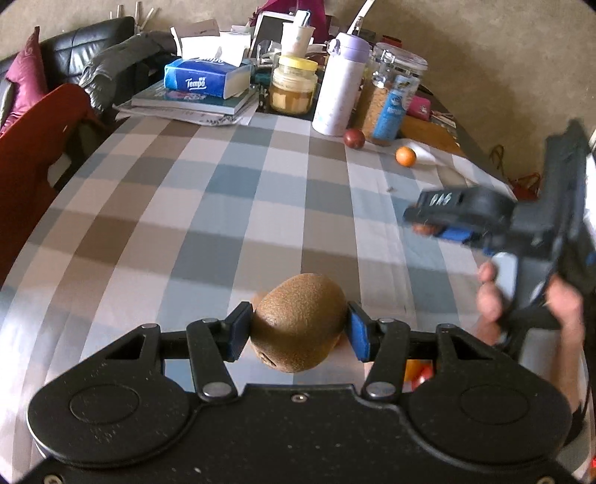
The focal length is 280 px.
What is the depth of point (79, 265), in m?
0.23
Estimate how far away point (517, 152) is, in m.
1.54
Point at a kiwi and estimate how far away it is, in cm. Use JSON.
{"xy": [298, 322], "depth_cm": 12.8}
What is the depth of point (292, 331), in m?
0.13
